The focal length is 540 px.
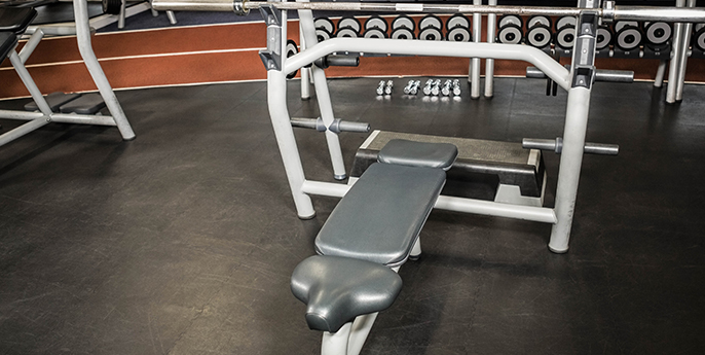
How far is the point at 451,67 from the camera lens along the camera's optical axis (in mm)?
4513

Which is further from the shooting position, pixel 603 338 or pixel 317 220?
pixel 317 220

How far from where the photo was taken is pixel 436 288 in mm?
1993

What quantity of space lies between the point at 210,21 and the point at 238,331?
450 centimetres

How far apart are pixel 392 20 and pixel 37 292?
328cm

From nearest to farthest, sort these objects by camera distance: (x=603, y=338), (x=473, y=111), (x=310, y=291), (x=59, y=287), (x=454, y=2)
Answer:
(x=310, y=291) → (x=603, y=338) → (x=59, y=287) → (x=473, y=111) → (x=454, y=2)

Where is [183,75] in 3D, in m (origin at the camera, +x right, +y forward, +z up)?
(-1.47, 4.72, 0.88)

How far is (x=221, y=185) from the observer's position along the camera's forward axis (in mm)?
2888

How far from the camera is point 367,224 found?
160 centimetres

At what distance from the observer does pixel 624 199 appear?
251 cm

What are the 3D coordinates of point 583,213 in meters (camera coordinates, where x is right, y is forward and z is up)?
(1.03, 2.42, -0.16)

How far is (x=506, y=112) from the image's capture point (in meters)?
3.65

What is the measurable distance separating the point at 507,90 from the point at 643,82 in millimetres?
1019

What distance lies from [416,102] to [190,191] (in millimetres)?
1818

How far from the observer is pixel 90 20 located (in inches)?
224

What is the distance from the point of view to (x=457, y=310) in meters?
1.88

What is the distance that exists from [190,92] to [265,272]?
2786 millimetres

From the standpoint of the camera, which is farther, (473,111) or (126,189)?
(473,111)

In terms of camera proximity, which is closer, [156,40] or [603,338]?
[603,338]

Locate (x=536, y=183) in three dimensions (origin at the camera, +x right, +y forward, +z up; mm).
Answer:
(788, 2325, -27)

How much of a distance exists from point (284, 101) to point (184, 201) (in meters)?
0.91

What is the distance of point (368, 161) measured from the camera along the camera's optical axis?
2600 mm

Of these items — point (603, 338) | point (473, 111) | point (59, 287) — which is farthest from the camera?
point (473, 111)
